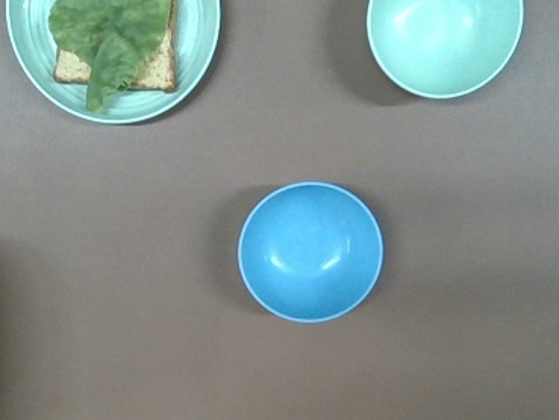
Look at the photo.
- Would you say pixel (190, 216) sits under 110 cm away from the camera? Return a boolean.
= true
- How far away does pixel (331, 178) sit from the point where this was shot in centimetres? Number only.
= 60.4
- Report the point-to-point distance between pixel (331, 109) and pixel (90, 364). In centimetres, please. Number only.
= 36.9
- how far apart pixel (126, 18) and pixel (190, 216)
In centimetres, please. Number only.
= 19.6
